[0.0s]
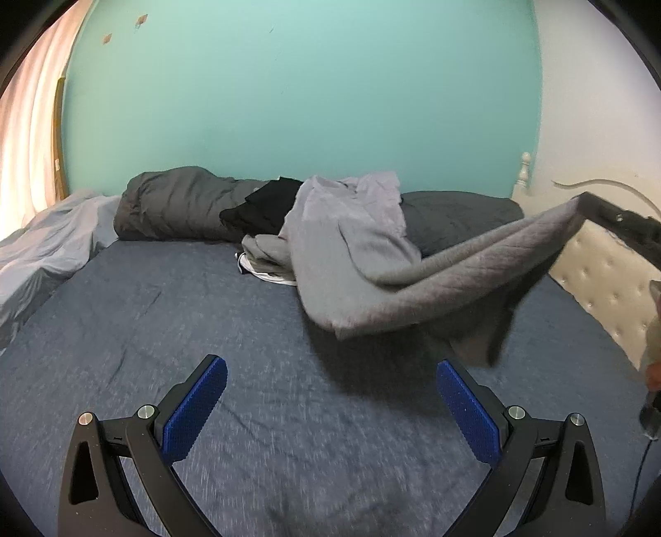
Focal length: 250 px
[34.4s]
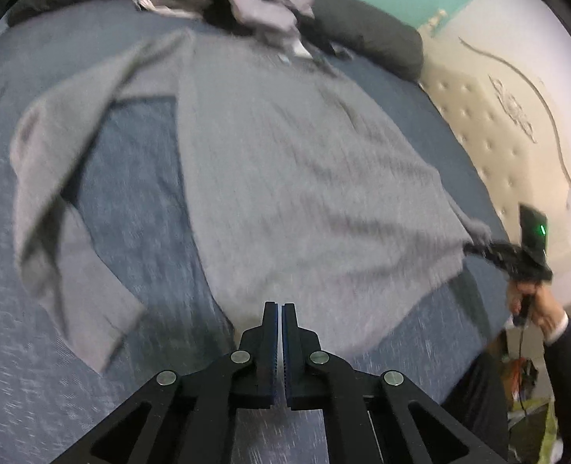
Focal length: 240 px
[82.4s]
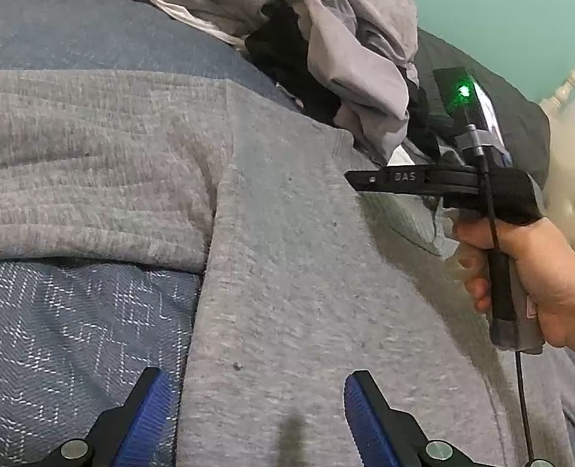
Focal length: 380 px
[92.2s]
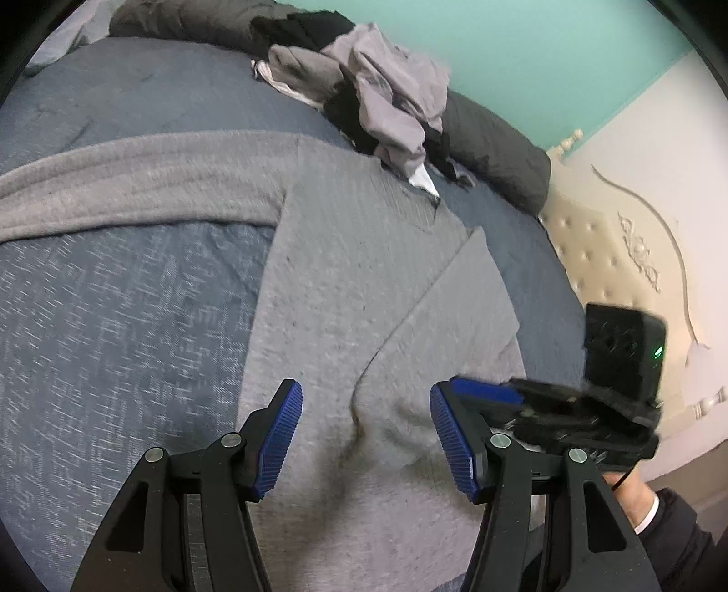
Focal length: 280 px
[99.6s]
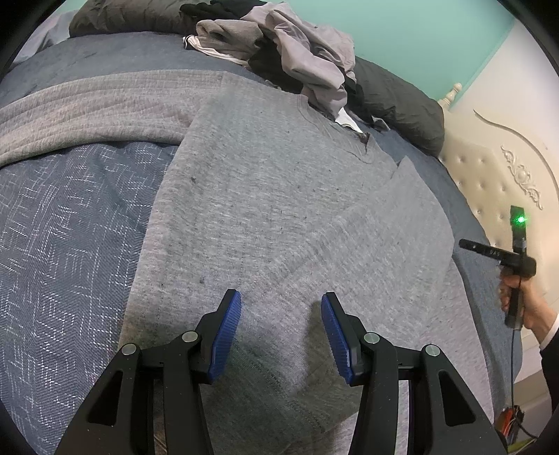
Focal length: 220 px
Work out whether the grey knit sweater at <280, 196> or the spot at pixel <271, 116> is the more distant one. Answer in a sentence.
The more distant is the spot at pixel <271, 116>.
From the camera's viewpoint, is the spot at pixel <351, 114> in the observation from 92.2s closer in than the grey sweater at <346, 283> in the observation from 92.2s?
No.
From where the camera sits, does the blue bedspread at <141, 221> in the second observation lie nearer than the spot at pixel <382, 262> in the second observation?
Yes.
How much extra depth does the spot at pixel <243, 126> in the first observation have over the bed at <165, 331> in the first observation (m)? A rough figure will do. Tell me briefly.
Looks like 0.44 m.
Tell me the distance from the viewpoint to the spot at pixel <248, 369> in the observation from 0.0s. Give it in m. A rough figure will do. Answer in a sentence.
The spot at pixel <248, 369> in the observation from 0.0s sits about 0.41 m away.
